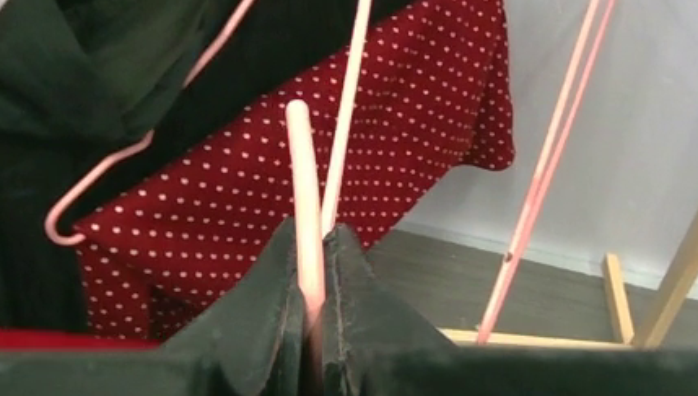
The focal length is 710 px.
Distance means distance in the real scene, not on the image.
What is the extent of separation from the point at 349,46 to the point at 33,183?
0.759ft

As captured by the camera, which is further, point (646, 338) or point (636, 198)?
point (636, 198)

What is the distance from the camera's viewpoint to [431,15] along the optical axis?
514 millimetres

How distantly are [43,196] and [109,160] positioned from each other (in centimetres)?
4.2

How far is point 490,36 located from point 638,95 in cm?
18.4

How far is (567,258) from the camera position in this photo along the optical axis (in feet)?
2.688

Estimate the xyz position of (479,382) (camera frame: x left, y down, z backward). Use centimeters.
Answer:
(-0.6, 0.9, -3.4)

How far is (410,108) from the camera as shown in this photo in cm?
54.6

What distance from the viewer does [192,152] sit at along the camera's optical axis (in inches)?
16.49

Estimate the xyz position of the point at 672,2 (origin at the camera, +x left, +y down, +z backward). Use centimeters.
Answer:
(-27.3, -16.5, -59.1)

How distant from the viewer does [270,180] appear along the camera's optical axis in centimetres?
45.2

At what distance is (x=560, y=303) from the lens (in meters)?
0.782

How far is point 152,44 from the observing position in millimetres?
379

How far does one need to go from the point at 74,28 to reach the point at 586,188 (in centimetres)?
56.6

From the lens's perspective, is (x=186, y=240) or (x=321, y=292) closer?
(x=321, y=292)

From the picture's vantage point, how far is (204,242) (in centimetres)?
44.4

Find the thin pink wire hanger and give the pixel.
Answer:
[301,176]

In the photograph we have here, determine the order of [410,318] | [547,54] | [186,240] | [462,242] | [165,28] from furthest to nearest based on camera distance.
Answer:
[462,242] > [547,54] > [186,240] > [165,28] > [410,318]
